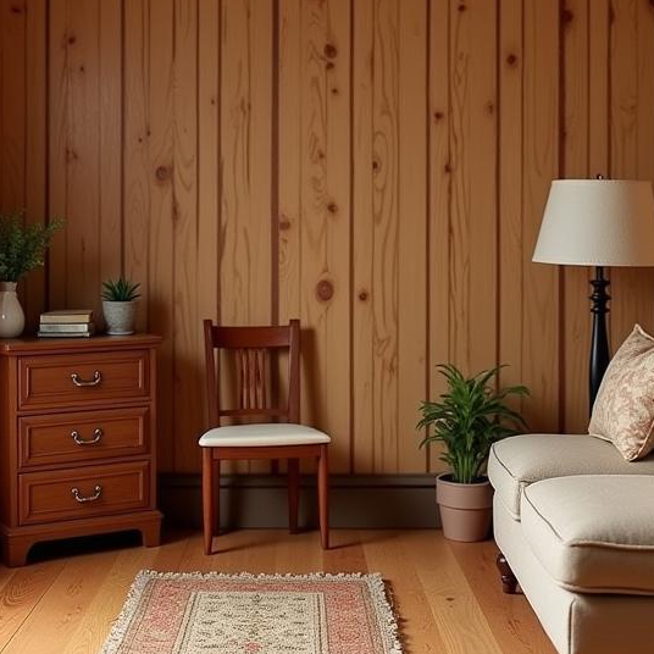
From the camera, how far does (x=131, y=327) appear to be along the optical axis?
4897 mm

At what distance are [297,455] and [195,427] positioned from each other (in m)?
0.59

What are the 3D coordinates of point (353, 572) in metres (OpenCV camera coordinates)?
(0.09, 0.84, 4.50)

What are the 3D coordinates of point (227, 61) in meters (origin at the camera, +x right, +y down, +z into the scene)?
(-0.39, -1.04, 5.05)

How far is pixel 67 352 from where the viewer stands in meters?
4.63

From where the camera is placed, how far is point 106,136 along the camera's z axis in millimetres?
5076

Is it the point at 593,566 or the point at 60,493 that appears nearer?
the point at 593,566

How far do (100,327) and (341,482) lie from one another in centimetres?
112

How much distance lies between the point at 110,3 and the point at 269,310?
1.35 meters

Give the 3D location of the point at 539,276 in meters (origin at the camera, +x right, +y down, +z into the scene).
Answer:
(0.84, -0.20, 5.11)

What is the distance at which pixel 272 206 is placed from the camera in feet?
16.7

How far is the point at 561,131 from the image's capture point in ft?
16.7

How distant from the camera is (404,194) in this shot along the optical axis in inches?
200

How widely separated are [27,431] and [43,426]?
0.06 meters

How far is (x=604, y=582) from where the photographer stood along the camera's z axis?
303cm

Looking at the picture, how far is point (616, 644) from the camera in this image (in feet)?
10.0

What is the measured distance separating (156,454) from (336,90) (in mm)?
1572

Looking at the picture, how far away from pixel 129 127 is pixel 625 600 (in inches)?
113

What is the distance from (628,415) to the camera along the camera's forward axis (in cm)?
397

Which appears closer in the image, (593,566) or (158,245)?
(593,566)
